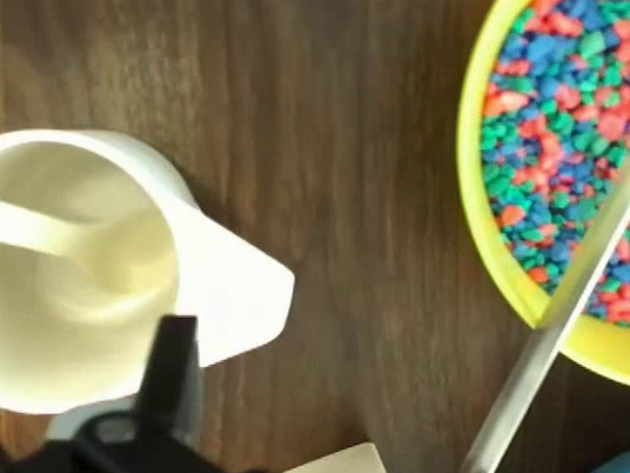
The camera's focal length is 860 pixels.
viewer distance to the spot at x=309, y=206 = 0.345 m
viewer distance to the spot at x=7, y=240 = 0.255 m
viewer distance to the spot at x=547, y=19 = 0.304 m
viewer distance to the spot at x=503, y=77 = 0.304 m
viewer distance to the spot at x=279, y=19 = 0.335 m
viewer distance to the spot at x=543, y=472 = 0.367 m
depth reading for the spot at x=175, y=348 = 0.141 m
